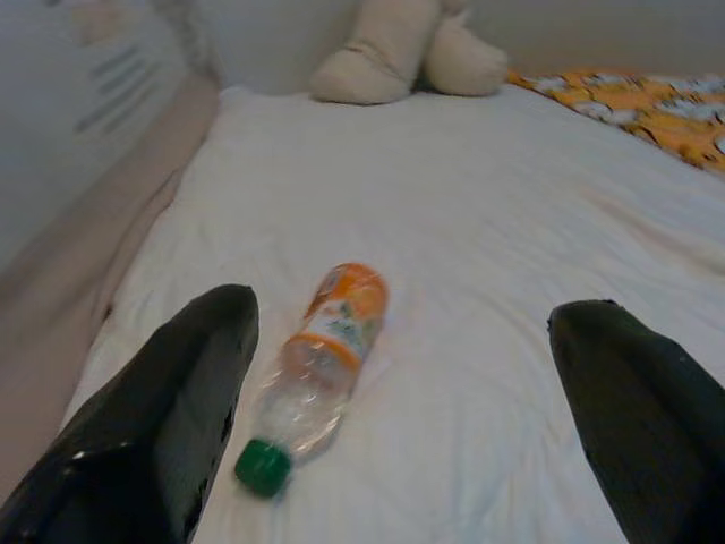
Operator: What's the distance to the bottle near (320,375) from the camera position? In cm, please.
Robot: It's roughly 31.1cm from the lens.
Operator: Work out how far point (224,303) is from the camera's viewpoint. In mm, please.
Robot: 91mm, roughly.
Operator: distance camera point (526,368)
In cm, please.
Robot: 35.7cm, roughly.
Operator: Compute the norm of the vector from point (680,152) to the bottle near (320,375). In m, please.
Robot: That's roughly 0.765m.
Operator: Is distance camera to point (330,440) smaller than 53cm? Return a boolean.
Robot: True
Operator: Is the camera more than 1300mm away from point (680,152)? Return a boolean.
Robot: False
